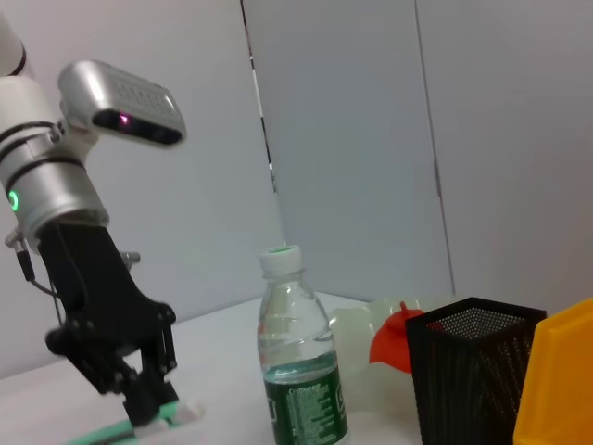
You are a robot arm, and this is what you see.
### Which of these two is further from the camera: the spot at pixel column 36, row 336, the pen holder at column 468, row 372?
the spot at pixel column 36, row 336

### Which of these two is further from the camera: the spot at pixel column 437, row 68, the bottle at column 298, row 366?
the spot at pixel column 437, row 68

### Which of these two is further from the camera: the spot at pixel column 447, row 356, the spot at pixel column 252, row 273?
the spot at pixel column 252, row 273

### Which of these two is further from the camera: the spot at pixel column 22, row 27, the spot at pixel column 262, row 168?
the spot at pixel column 262, row 168

### Tell me how far into the scene the spot at pixel column 325, row 130 sits, measured from the camera. (Unit: mm)
876 mm

### Estimate the true distance between the pen holder at column 468, row 372 and the spot at pixel column 252, row 273. (Unit: mm)
685 mm

